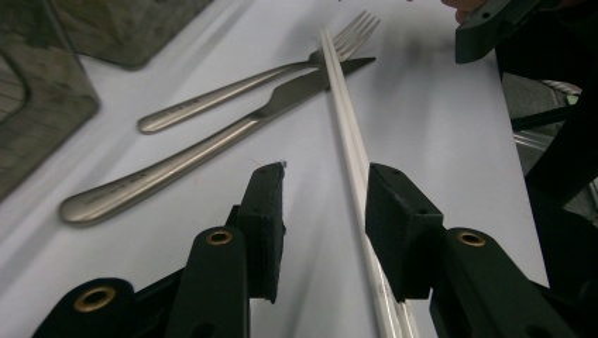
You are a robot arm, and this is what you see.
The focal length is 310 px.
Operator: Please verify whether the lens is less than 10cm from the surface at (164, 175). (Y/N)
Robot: N.
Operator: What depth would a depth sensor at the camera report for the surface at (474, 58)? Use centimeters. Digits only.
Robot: 13.2
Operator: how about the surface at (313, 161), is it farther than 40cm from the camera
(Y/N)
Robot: N.
